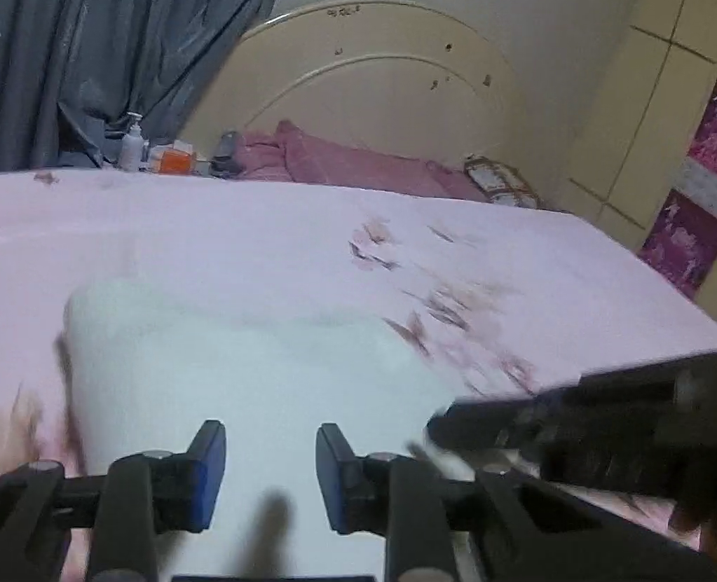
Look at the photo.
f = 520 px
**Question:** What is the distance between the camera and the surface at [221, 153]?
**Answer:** It's roughly 1.527 m from the lens.

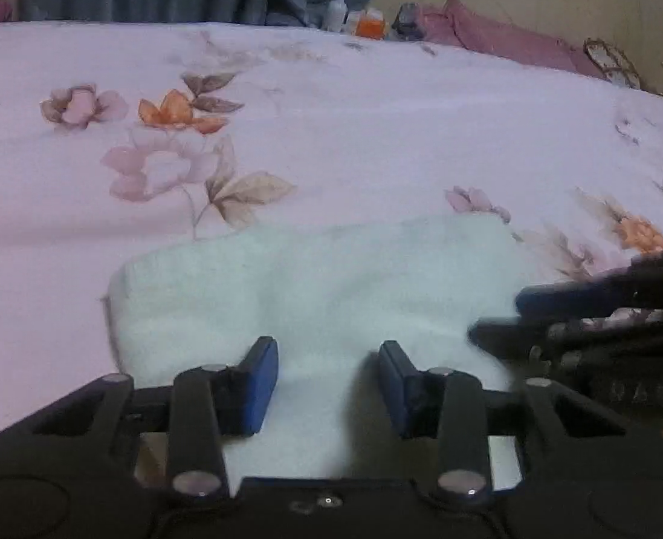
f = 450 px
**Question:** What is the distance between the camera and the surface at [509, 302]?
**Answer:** It's roughly 0.191 m from the lens.

